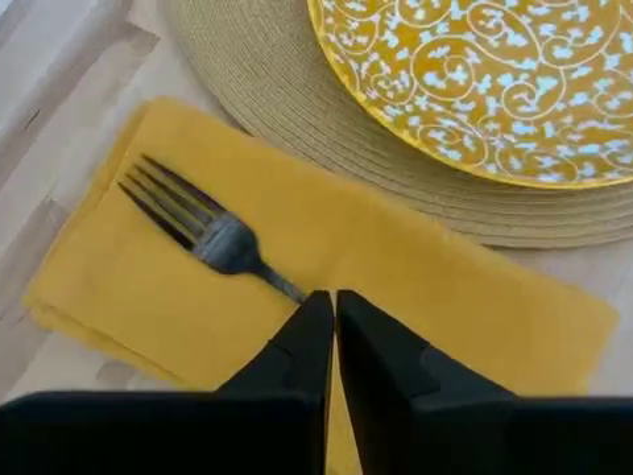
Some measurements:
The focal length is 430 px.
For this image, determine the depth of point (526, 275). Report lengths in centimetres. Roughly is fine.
19 cm
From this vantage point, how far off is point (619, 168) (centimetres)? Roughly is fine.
19 cm
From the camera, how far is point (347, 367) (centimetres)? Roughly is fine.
8 cm
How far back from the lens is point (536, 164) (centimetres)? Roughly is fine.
20 cm
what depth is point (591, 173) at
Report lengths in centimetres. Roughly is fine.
19 cm
